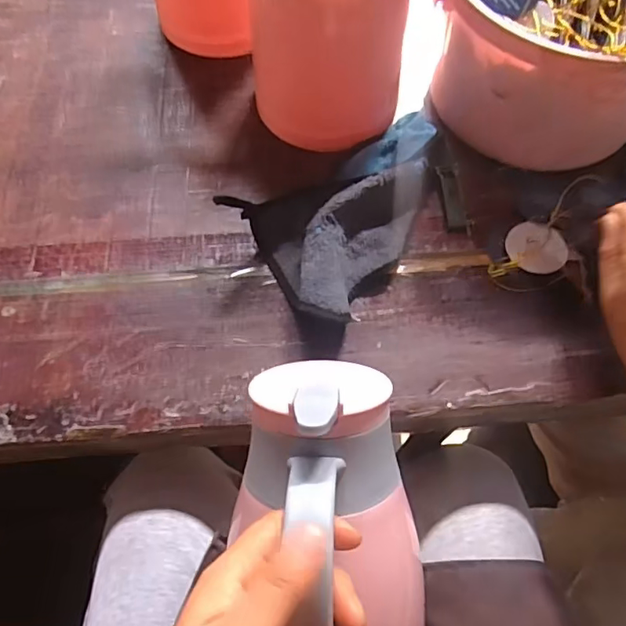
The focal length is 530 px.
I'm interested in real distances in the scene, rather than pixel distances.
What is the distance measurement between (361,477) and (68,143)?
1.349ft

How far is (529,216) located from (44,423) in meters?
0.42

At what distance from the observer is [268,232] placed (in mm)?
443

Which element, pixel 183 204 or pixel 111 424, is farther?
pixel 183 204

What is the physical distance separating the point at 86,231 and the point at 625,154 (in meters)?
0.49

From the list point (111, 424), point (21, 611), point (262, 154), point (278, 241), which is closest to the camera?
point (111, 424)

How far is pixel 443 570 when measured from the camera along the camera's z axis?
0.40m

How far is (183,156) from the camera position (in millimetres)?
497

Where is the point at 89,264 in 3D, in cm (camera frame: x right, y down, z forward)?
(-18.6, -4.0, 44.6)

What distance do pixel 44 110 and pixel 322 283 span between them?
1.142ft

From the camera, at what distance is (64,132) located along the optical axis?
20.10 inches

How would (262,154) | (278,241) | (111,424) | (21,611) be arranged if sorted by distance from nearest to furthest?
(111,424) < (278,241) < (262,154) < (21,611)

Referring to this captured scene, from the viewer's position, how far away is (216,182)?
1.591 feet

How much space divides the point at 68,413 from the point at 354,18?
371 mm

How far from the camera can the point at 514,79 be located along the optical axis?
0.41m

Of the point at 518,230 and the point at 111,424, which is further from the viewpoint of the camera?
the point at 518,230

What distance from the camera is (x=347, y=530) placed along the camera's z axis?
26.4cm

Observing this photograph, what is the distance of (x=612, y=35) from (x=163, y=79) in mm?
404

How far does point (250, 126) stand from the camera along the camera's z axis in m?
0.52

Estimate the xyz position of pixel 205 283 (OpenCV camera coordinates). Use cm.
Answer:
(-8.8, -2.4, 43.7)

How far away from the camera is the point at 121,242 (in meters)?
0.46

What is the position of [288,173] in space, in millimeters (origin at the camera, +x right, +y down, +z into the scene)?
(-23, -128, 489)
